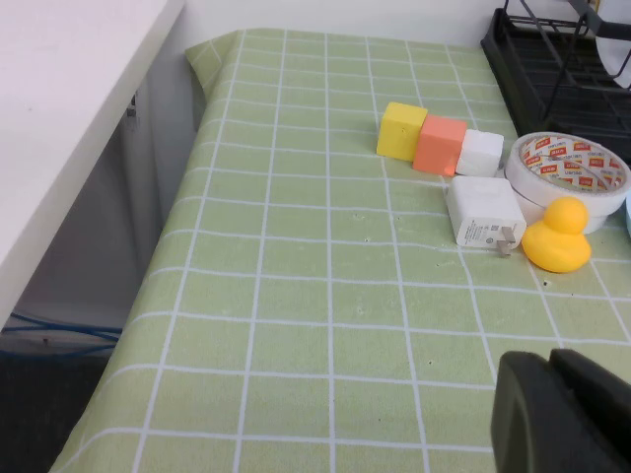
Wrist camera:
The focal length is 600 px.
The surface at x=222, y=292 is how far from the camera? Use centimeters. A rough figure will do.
38

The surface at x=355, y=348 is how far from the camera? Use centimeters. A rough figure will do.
36

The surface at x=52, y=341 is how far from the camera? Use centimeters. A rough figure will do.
109

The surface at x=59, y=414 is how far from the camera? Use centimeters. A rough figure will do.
112

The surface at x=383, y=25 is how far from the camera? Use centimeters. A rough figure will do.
73

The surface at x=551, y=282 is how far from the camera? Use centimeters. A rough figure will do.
42

